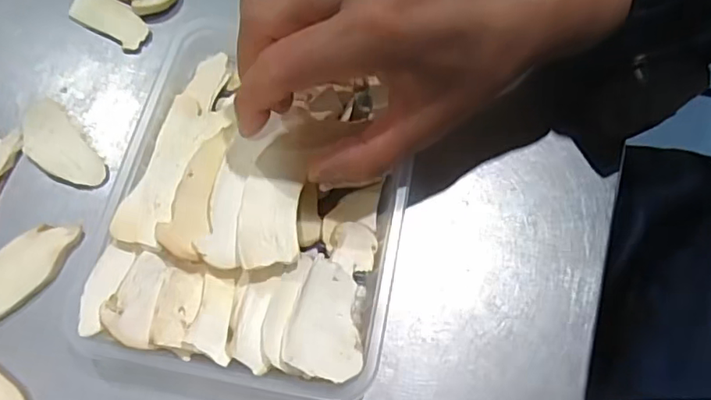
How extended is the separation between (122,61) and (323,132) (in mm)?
128

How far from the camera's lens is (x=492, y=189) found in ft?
0.944

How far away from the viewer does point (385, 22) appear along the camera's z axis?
0.662 ft

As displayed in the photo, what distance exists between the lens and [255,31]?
0.218 metres

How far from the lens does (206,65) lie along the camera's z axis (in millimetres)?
294

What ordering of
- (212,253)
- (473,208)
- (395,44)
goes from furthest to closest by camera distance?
(473,208) > (212,253) > (395,44)

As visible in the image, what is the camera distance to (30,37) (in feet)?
1.006

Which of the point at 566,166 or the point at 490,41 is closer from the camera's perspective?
the point at 490,41

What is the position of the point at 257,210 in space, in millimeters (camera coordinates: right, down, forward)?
(-43, 5, 239)

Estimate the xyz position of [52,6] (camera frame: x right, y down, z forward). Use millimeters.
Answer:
(-174, -111, 315)

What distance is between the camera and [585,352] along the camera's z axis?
25.7 cm

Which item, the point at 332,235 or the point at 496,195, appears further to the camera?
the point at 496,195

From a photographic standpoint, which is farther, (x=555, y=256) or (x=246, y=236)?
(x=555, y=256)

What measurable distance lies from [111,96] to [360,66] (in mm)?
160

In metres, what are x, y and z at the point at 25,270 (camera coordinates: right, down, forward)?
(-0.154, 0.033, 0.251)

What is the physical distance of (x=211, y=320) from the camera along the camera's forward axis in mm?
228

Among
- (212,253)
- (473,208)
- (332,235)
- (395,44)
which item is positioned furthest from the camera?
(473,208)

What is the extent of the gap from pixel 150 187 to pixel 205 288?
55 millimetres

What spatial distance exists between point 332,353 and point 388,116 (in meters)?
0.102

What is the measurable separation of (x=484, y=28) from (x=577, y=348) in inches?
6.03

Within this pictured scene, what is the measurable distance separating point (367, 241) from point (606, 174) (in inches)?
5.47

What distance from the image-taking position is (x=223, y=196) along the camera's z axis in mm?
242

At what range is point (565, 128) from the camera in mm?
306
